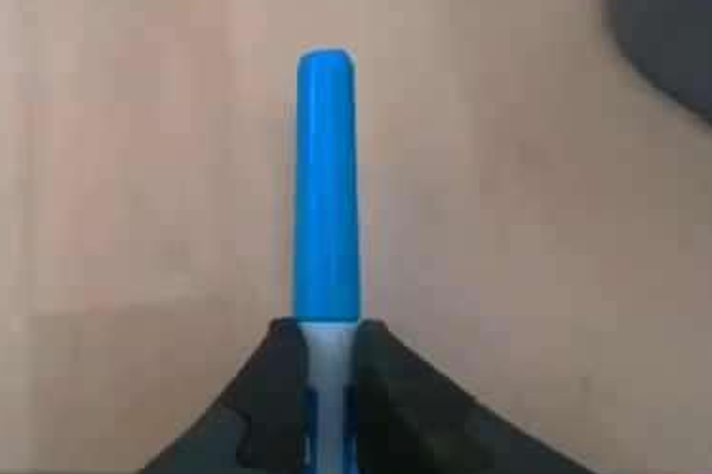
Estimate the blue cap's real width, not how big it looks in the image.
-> 1.1 cm
